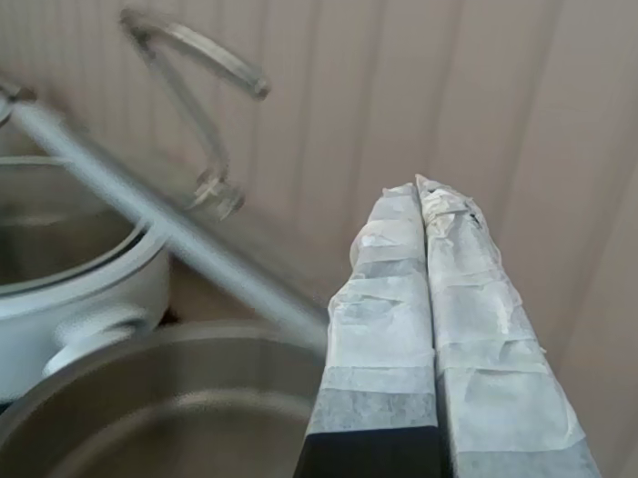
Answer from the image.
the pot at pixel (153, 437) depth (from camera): 50 cm
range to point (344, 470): 7 cm
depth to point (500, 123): 43 cm
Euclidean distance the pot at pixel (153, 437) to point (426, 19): 41 cm
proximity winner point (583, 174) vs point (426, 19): point (583, 174)
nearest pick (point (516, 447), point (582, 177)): point (516, 447)
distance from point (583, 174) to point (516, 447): 37 cm
